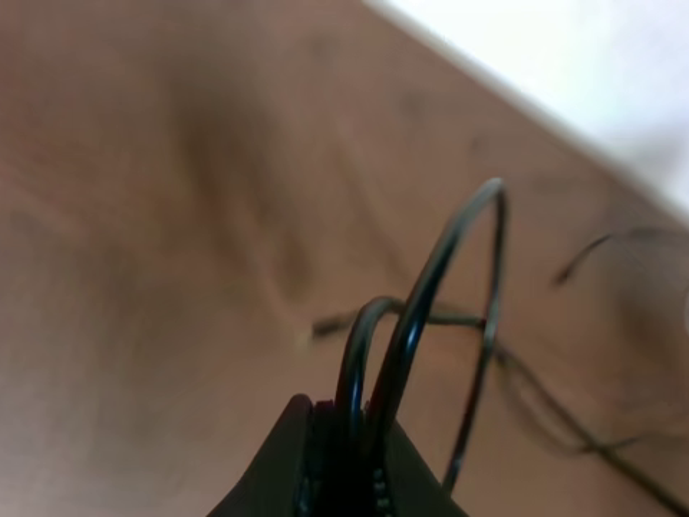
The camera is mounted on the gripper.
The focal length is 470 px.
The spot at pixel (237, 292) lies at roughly 14.2 in from the camera.
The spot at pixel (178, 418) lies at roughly 12.6 in from the camera.
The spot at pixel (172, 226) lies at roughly 13.6 in from the camera.
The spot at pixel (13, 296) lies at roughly 11.4 in from the camera.
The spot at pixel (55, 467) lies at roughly 11.1 in from the camera.
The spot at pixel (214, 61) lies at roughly 15.4 in from the camera.
